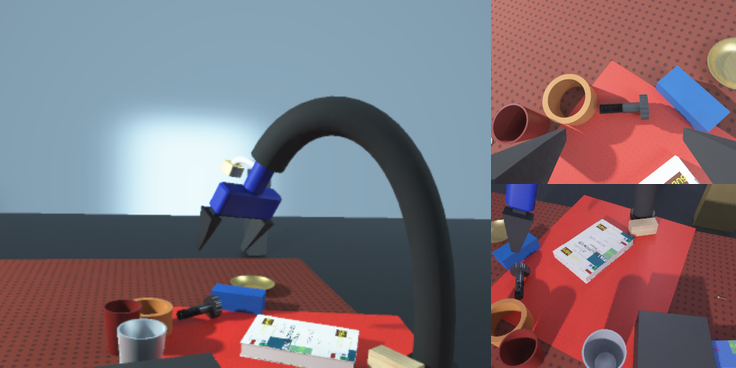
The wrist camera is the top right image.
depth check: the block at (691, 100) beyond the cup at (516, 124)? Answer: No
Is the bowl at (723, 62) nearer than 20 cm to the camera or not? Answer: No
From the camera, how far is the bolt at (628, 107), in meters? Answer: The bolt at (628, 107) sits about 0.280 m away.
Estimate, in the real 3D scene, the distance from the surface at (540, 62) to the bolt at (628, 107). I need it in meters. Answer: It's about 0.256 m.
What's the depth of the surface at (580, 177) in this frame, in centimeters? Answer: Looks like 29.0 cm.
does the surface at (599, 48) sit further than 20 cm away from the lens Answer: Yes
